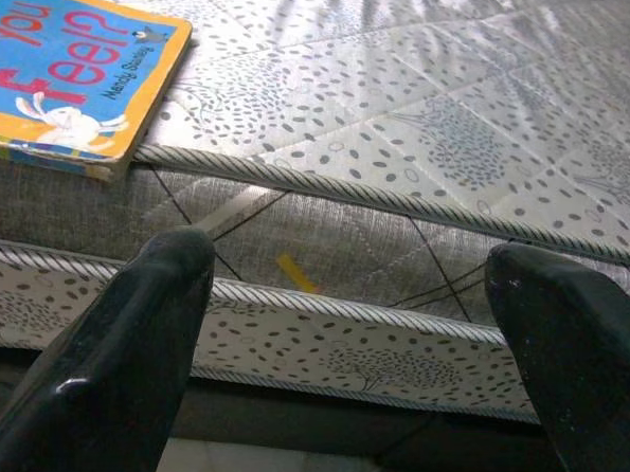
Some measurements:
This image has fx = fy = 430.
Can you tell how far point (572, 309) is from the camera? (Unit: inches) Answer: Roughly 2.7 inches from the viewpoint.
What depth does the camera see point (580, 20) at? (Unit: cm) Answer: It's about 58.3 centimetres away.
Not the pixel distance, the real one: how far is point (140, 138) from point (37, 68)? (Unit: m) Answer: 0.071 metres or so.
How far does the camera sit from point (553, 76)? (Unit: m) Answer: Approximately 0.423 metres.
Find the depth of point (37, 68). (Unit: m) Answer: Point (37, 68) sits about 0.231 metres away.
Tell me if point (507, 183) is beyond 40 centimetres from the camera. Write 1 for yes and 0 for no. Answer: 0
